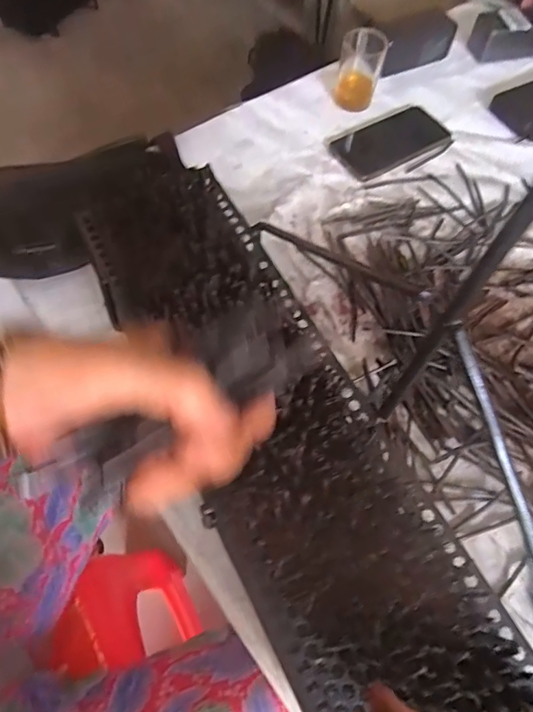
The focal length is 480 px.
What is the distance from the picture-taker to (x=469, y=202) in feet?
2.03

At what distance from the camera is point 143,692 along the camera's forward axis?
0.40 metres

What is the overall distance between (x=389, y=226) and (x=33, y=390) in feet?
1.59

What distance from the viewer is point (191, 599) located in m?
0.91

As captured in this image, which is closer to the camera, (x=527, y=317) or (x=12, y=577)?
(x=12, y=577)

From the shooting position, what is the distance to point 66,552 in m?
0.47

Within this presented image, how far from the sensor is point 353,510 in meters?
0.31

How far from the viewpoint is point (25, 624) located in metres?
0.42

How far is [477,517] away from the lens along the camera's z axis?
0.42m

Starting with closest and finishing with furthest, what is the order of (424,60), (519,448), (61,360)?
1. (61,360)
2. (519,448)
3. (424,60)

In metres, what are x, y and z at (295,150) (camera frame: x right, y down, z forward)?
(0.039, -0.273, 0.646)

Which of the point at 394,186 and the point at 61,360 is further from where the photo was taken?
the point at 394,186

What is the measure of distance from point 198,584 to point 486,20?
107.6cm

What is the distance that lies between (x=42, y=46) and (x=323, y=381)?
6.656 ft

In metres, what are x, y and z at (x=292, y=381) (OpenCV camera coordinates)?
(0.019, 0.018, 0.347)

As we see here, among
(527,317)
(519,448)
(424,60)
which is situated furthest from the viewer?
(424,60)

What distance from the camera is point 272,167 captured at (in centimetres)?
63.0

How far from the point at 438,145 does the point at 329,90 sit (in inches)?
7.03

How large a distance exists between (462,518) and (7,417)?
1.208 feet

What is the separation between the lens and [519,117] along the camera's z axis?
687mm

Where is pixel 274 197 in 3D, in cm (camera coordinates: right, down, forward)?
(1.0, -19.3, 59.4)

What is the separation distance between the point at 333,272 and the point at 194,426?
38.2cm

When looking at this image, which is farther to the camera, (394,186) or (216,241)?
(394,186)
